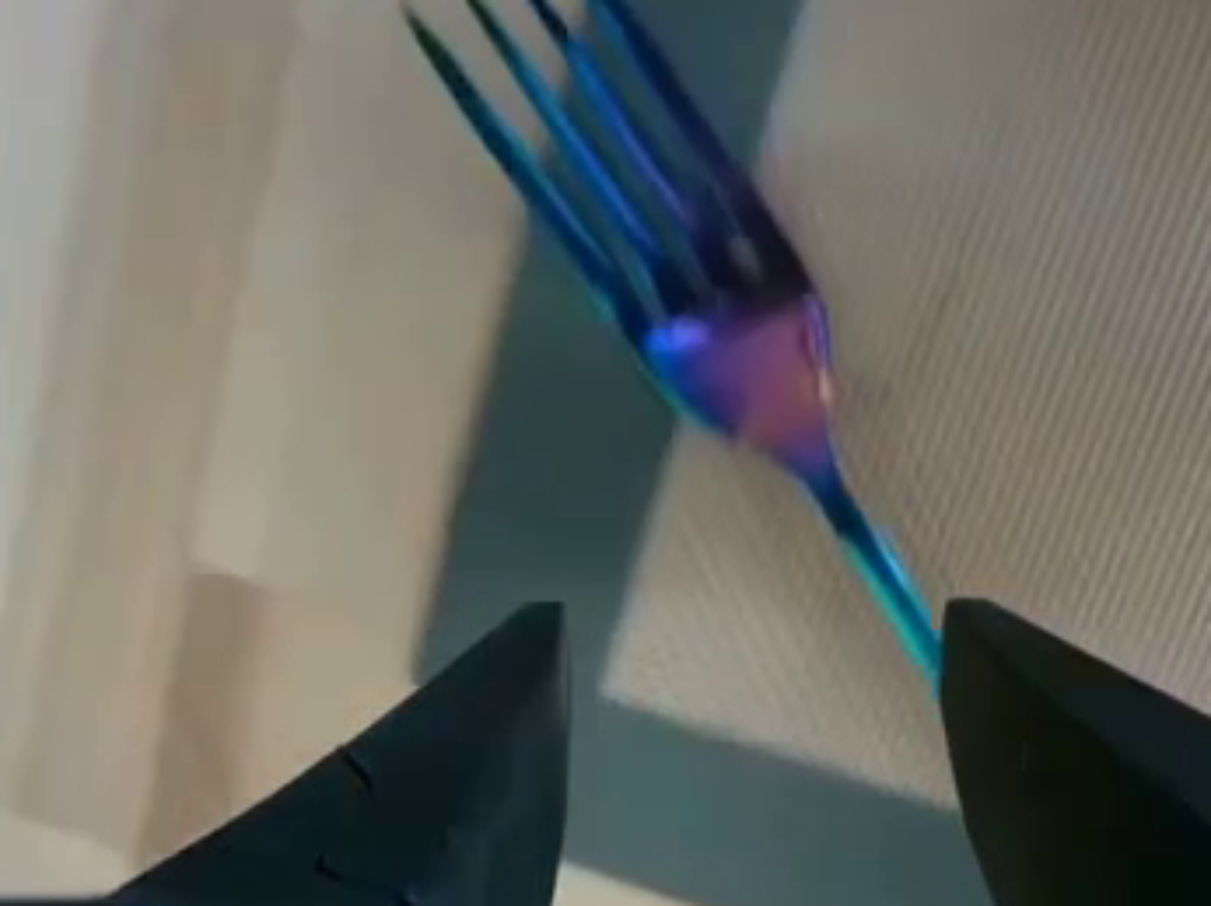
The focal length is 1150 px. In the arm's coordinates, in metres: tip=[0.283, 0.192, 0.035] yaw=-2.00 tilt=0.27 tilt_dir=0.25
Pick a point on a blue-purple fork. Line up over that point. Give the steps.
Blue-purple fork: pixel (733, 337)
Where the gripper would land: (812, 564)
Gap right in the picture ≈ -0.011 m
Gap up in the picture ≈ 0.030 m
Picture right, in the arm's axes = (cos(yaw), sin(yaw)) = (cos(-2.00), sin(-2.00)) = (-0.416, -0.909)
Picture up, in the arm's axes = (-sin(yaw), cos(yaw)) = (0.909, -0.416)
Move = gap right × picture right + gap up × picture up = -0.011 × (-0.416, -0.909) + 0.030 × (0.909, -0.416) = (0.032, -0.002) m
Target = tip + move = (0.283, 0.192) + (0.032, -0.002) = (0.315, 0.190) m
Distance to move = √(0.032² + (-0.002)²) = 0.032 m
Lined up before moving (within 0.02 m)? 0.032 ≥ 0.02, so no
